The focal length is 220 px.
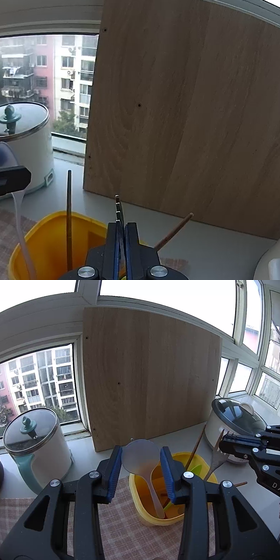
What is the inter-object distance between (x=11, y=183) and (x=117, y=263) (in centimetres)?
9.7

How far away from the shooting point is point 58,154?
21.31 inches

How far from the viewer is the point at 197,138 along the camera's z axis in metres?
0.368

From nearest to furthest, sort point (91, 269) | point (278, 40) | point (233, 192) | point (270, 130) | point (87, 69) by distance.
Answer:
point (91, 269) < point (278, 40) < point (270, 130) < point (233, 192) < point (87, 69)

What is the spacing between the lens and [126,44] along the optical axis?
336 mm

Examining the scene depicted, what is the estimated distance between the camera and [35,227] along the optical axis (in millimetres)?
203

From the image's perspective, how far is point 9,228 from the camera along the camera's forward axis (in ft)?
1.062

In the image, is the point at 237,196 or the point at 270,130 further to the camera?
the point at 237,196

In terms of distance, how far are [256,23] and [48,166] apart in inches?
18.99

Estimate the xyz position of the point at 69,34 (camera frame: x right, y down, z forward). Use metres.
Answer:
(-0.154, -0.247, 0.440)

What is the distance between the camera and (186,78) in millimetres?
338

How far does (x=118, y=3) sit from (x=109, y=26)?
0.150ft

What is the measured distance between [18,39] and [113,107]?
1.132 feet

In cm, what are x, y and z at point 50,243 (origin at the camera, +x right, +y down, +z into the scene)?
(-10.9, 12.4, 22.7)

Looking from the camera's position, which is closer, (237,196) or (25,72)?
(237,196)

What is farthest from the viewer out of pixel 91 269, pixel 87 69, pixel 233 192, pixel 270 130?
pixel 87 69

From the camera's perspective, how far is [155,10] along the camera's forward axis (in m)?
0.307

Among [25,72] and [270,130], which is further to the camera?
[25,72]

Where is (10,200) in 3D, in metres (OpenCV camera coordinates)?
(-0.268, 0.119, 0.381)

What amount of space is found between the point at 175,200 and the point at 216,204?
8.4 centimetres

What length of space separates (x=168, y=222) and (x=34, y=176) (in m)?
0.288

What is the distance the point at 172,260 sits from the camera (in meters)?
0.332

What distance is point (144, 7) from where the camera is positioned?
30.8 centimetres
